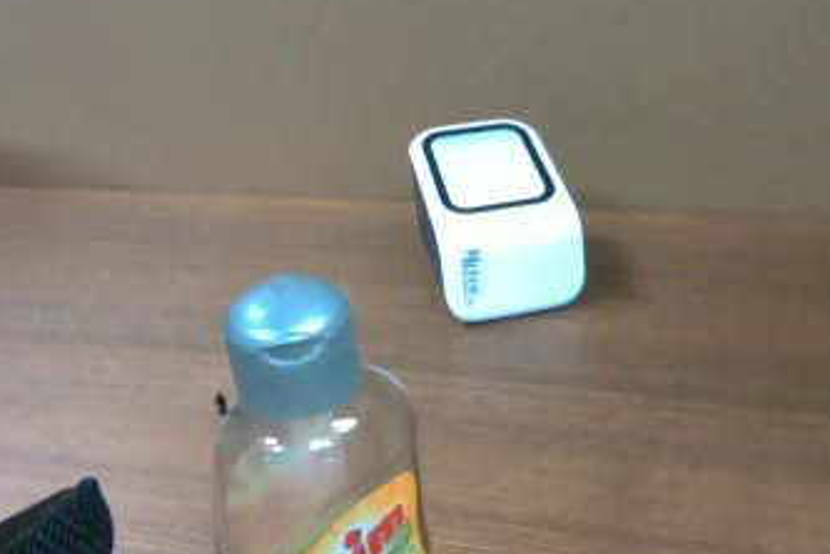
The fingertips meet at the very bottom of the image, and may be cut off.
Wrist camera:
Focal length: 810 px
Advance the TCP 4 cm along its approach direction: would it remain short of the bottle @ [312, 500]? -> yes
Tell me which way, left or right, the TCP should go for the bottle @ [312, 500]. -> left
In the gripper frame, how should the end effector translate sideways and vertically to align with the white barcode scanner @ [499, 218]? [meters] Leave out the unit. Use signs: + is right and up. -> -0.003, -0.122
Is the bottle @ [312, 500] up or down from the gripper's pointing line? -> down
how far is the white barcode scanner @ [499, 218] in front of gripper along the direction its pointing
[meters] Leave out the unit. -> 0.371
